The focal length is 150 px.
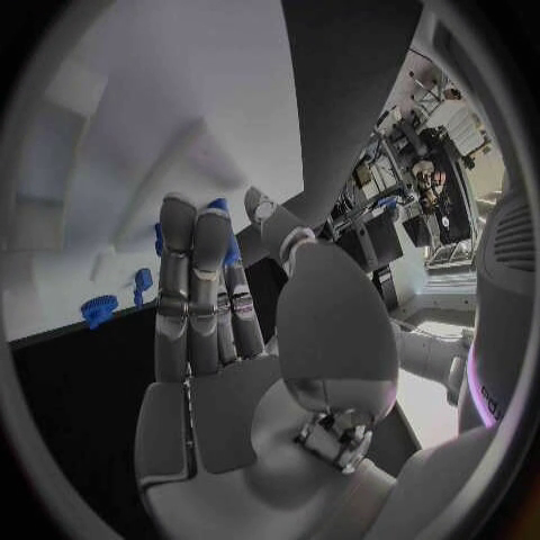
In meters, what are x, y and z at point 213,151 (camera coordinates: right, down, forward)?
(-0.033, -0.058, 0.079)

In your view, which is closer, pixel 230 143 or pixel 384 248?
pixel 230 143

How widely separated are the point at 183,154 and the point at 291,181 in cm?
12.6

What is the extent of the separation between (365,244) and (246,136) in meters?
1.153

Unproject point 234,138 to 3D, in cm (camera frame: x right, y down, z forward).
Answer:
(-1.9, -6.5, 7.9)

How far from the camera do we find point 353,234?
1.020 metres

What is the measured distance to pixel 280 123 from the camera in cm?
8.3

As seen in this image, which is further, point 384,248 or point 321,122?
point 384,248

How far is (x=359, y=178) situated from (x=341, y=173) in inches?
39.73

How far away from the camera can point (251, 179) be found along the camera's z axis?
0.124m

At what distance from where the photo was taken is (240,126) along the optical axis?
73mm

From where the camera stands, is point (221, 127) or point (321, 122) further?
point (321, 122)

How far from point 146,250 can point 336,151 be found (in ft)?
0.735

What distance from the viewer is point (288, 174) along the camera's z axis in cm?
14.7

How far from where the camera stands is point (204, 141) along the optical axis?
0.069 m

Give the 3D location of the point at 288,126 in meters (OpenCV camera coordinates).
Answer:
(0.016, -0.081, 0.088)

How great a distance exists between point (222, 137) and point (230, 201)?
0.066 metres

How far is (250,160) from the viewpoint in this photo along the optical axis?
0.336 feet

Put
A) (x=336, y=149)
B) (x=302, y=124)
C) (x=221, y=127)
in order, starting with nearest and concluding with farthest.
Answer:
1. (x=221, y=127)
2. (x=302, y=124)
3. (x=336, y=149)

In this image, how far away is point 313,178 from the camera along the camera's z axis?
184 mm

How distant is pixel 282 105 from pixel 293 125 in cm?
2.0

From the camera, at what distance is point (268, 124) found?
0.262 ft

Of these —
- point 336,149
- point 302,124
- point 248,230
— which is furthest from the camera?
point 248,230
